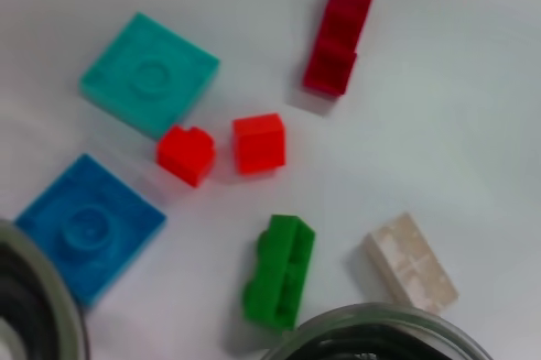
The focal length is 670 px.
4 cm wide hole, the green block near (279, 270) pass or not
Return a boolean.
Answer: True
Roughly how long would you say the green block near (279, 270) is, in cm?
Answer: 3.4 cm.
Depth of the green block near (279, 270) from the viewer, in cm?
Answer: 20.5 cm.
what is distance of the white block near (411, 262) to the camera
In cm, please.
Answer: 21.6 cm.
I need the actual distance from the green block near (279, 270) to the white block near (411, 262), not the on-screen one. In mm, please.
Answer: 43 mm.
